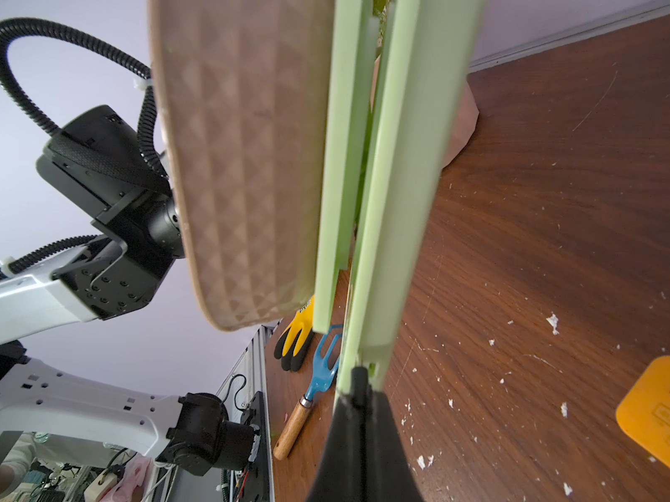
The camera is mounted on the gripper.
<question>Range to the point at <649, 60>? Round it.</question>
<answer>That's 0.25 m.</answer>
<question>quick q: the point at <517, 139> under 0.2 m from the cam?</question>
<answer>no</answer>
<question>Report the depth value at the point at <510, 280>. Round it.</question>
<answer>0.26 m from the camera.</answer>
<question>For this image, determine the depth of the point at <94, 210>. Round it.</question>
<answer>About 0.25 m.</answer>
<question>How far off is the point at <581, 207> from the point at <510, 280>? Round it.</question>
<answer>Straight line: 0.08 m.</answer>
<question>what's the real distance the point at <94, 210> to the point at <649, 60>
Round it.</question>
<answer>I'd say 0.52 m.</answer>
<question>Distance of the point at <517, 139> relative to the point at <629, 165>? Round it.</question>
<answer>0.13 m</answer>
<question>Estimate depth: the point at <581, 207>. Round it.</question>
<answer>Roughly 0.24 m.</answer>
